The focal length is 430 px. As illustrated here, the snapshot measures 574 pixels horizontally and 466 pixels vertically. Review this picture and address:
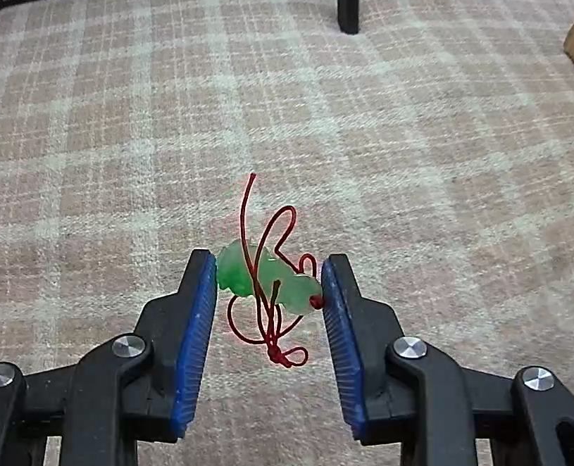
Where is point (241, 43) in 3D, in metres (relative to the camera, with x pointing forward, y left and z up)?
(0.247, 0.028, 0.115)

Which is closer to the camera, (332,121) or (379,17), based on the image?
(332,121)

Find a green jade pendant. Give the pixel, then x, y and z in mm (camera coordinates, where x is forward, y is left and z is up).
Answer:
(261,277), at (122, 7, -13)

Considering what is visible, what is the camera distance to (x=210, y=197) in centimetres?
19.9

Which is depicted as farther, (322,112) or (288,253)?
(322,112)

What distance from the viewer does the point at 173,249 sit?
0.612 ft

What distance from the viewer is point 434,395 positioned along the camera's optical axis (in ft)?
0.233

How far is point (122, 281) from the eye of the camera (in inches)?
6.99

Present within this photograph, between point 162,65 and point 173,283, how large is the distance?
13.3 cm

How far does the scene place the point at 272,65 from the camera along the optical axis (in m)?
0.240

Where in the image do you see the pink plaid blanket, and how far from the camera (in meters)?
(52,147), 0.203 meters

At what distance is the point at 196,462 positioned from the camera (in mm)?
148

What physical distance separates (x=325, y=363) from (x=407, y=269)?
5.6cm

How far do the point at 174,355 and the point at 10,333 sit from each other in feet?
0.422

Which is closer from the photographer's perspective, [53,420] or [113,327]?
[53,420]

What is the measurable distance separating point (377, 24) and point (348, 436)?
0.819 ft

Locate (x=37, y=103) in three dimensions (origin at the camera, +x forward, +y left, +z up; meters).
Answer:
(0.215, 0.146, 0.070)

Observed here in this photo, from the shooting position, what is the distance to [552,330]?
17.8 centimetres

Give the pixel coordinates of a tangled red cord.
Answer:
(272,330)

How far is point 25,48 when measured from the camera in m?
0.236
